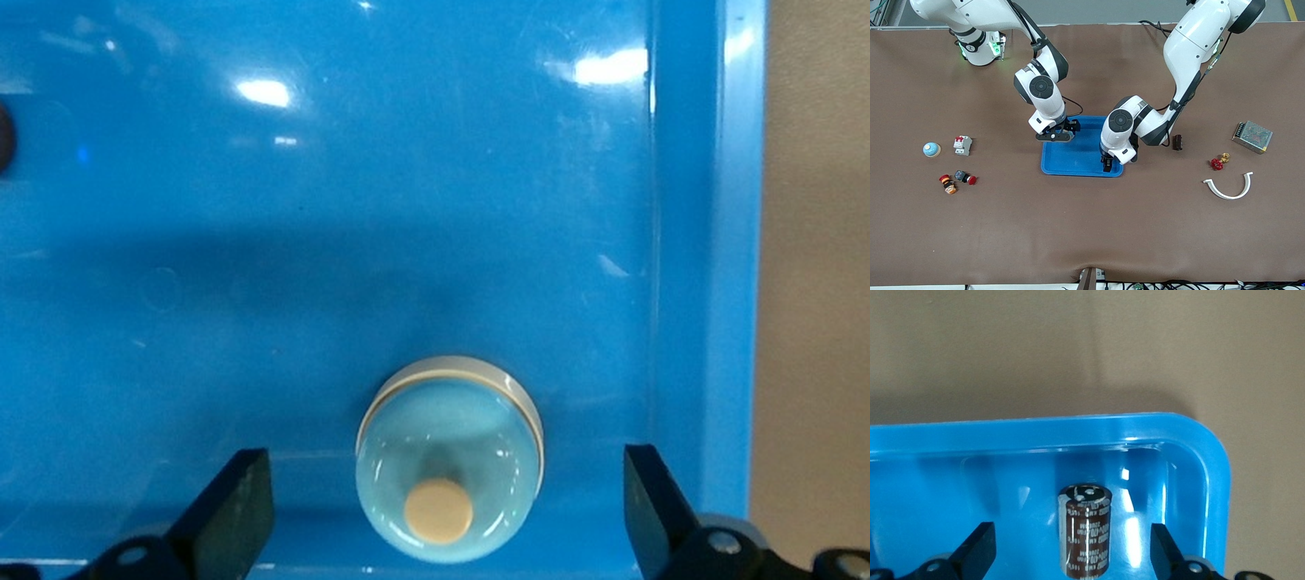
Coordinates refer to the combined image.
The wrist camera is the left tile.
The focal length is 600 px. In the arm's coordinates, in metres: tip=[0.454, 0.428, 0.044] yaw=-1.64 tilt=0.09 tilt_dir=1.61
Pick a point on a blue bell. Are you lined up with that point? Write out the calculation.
Blue bell: pixel (451, 456)
Going straight down, the gripper lands at: (454, 430)
Gap right in the picture ≈ -0.001 m
Gap up in the picture ≈ -0.007 m
Picture right, in the arm's axes = (cos(yaw), sin(yaw)) = (cos(-1.64), sin(-1.64)) = (-0.069, -0.998)
Picture up, in the arm's axes = (-sin(yaw), cos(yaw)) = (0.998, -0.069)
Move = gap right × picture right + gap up × picture up = -0.001 × (-0.069, -0.998) + (-0.007) × (0.998, -0.069) = (-0.007, 0.001) m
Target = tip + move = (0.454, 0.428) + (-0.007, 0.001) = (0.447, 0.429) m
Distance to move = √((-0.007)² + 0.001²) = 0.007 m
Lined up (within 0.02 m)? 0.007 < 0.02, so yes
